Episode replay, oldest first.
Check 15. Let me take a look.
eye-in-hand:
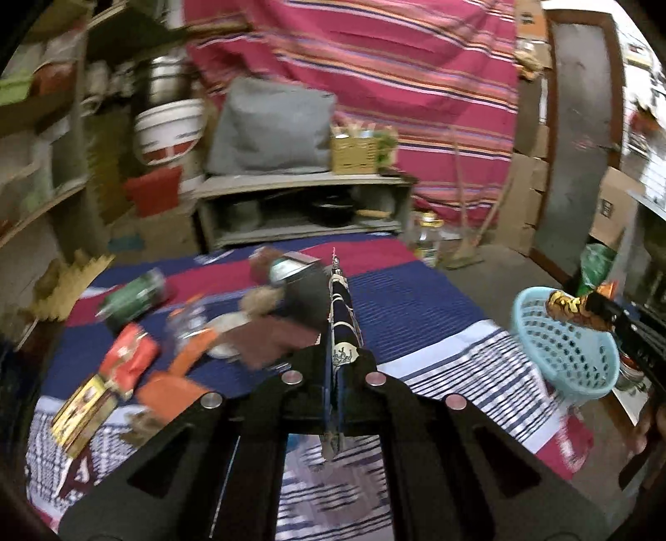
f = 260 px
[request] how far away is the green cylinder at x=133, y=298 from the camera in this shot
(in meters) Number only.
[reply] 0.304
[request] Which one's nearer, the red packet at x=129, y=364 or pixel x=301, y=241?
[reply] red packet at x=129, y=364
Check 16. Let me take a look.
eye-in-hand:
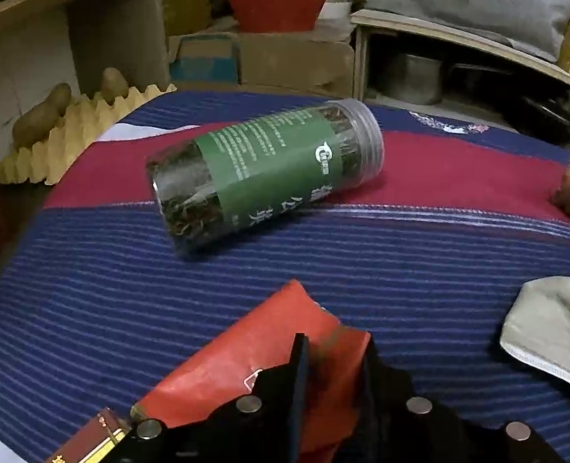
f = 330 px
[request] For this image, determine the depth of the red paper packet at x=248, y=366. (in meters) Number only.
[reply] 0.113
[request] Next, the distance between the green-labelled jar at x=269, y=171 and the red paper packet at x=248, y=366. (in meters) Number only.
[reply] 0.091
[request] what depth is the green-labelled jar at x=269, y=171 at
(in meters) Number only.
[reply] 0.158
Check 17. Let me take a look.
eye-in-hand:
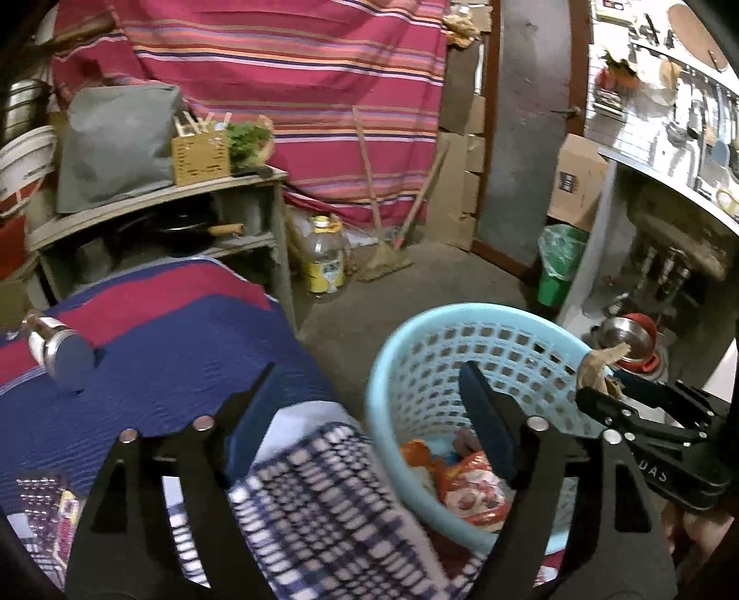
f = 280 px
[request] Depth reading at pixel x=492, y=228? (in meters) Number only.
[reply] 1.479
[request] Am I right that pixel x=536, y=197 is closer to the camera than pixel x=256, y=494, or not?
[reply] no
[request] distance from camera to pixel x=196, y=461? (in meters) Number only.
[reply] 0.052
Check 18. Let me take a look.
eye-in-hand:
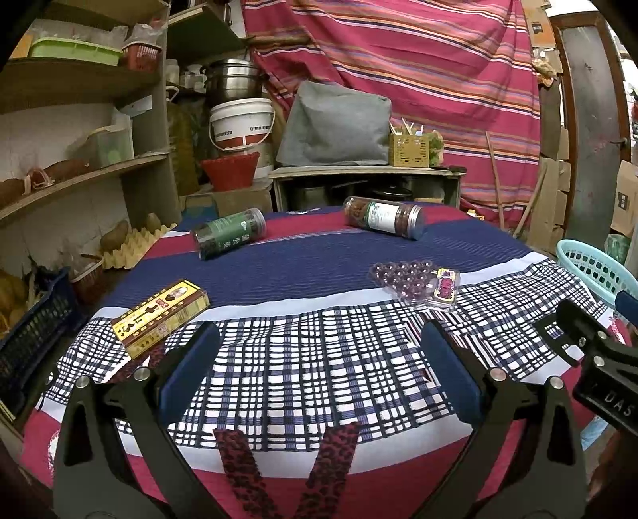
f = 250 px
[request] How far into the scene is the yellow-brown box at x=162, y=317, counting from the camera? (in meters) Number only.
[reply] 0.215
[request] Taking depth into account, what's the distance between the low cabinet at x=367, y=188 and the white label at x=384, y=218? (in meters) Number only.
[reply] 0.637
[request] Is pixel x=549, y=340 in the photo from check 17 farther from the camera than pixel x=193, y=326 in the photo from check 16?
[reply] yes
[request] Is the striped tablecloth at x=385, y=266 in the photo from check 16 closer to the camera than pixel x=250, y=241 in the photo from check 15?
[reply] yes
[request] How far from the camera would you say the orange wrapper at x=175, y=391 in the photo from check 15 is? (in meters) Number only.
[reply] 0.215
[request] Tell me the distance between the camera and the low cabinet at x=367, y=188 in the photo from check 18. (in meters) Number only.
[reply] 0.994
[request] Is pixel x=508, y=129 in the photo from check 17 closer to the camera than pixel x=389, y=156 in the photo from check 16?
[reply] no
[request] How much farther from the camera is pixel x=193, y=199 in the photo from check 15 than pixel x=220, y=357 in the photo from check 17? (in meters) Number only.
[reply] 0.536
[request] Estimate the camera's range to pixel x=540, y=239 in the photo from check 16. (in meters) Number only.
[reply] 0.167
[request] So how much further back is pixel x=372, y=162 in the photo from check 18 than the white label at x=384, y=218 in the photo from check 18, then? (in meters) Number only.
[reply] 0.503
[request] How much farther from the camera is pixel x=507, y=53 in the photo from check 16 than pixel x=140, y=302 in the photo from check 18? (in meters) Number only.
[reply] 0.160
